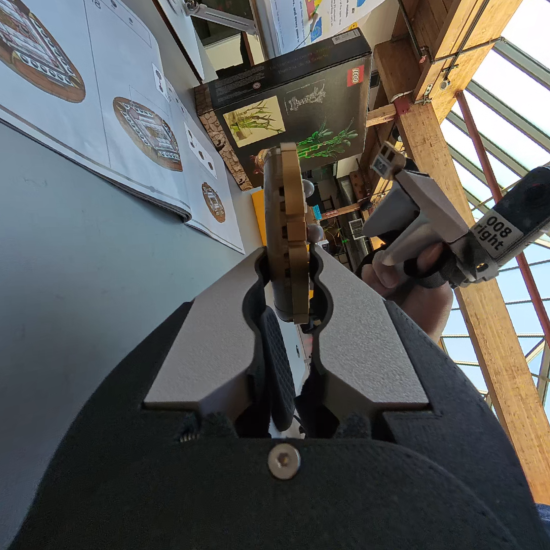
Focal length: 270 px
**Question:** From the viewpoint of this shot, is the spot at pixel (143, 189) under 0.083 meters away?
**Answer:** No.

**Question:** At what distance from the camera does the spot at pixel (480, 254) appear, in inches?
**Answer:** 7.0 inches.

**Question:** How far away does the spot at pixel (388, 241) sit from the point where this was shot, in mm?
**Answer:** 235 millimeters.

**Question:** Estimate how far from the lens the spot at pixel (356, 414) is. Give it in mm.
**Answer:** 60 millimeters.

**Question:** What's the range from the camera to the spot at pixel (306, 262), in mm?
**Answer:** 118 millimeters.

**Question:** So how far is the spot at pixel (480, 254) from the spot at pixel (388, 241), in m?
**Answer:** 0.071 meters.

